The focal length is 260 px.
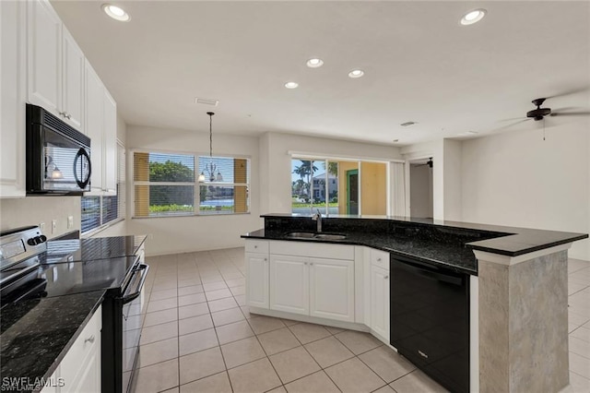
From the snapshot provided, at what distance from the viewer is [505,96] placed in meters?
3.65

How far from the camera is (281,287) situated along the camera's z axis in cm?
273

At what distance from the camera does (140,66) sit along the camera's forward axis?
280cm

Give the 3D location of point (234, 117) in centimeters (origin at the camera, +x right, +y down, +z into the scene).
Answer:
(-111, -145, 471)

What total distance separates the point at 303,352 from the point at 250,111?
11.8ft

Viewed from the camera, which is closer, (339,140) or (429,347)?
(429,347)

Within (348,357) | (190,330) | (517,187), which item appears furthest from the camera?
(517,187)

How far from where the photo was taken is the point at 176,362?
210cm

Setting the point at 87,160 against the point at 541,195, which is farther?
the point at 541,195

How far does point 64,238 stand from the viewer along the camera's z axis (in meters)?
2.29

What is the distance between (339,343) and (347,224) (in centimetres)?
132

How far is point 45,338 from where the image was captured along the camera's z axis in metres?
0.89

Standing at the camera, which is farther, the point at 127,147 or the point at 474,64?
the point at 127,147

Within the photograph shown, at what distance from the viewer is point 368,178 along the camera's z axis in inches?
301

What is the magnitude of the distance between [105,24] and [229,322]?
2.95m

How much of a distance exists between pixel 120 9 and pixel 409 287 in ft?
9.93

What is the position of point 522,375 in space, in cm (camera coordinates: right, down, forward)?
(131, 103, 149)

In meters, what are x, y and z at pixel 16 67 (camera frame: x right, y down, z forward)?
(-1.21, -0.56, 1.11)

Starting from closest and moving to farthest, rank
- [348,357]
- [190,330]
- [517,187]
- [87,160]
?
[87,160], [348,357], [190,330], [517,187]

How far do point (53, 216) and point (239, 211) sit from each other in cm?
423

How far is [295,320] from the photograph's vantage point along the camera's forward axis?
2.75m

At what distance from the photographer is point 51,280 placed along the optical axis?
145cm

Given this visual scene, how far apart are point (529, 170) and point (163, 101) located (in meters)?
7.31
